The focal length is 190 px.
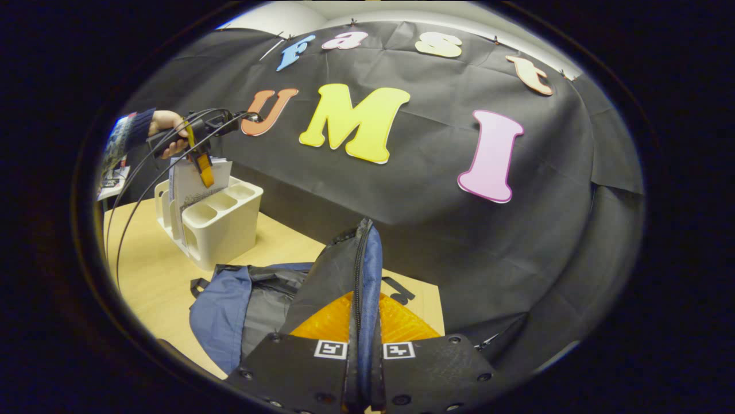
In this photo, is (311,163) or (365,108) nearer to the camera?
(365,108)

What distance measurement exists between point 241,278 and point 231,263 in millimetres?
116

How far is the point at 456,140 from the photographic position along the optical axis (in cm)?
44.0

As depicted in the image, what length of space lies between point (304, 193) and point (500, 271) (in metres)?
0.70

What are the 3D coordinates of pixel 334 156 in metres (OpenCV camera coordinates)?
(-0.097, -0.249, 0.576)

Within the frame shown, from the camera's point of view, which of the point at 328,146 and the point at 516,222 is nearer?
the point at 516,222

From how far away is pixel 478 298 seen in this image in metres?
0.48

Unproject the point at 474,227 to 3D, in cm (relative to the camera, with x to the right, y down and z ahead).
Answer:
(30.6, 1.4, 46.3)

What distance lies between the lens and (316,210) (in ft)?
2.06

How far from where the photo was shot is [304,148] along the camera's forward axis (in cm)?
60.8

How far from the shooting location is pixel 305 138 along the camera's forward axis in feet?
1.97

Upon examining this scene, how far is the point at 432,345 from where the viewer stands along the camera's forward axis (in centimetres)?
6.1

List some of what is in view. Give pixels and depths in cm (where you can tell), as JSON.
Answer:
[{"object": "schoolbag", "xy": [229, 310], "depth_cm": 24.0}, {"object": "wooden table", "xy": [155, 276]}, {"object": "bookshelf", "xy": [221, 221], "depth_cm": 32.4}]

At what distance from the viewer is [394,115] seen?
0.49 metres

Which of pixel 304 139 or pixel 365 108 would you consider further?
pixel 304 139

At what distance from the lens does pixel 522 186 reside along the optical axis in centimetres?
37.6

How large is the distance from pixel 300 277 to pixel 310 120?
1.983 ft

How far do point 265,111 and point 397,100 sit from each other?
0.60m
